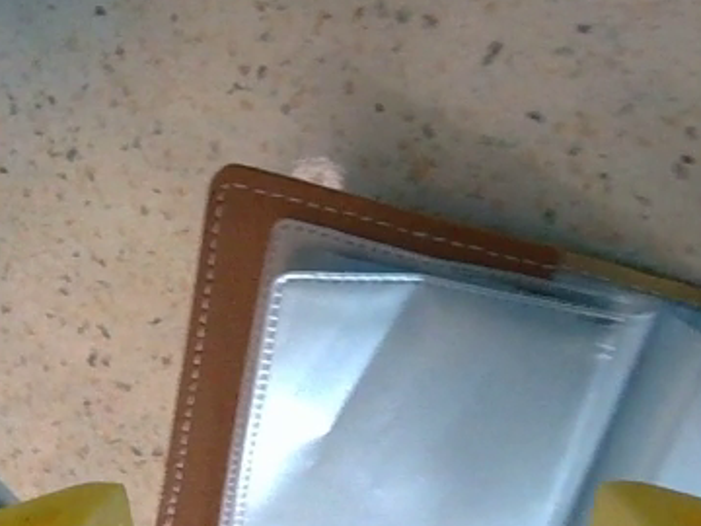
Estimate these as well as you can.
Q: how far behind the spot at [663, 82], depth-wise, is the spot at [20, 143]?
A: ~69 mm
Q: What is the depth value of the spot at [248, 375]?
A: ~133 mm
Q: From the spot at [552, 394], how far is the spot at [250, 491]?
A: ~57 mm
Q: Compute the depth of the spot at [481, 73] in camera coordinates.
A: ~128 mm
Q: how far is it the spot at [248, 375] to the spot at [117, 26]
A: ~81 mm
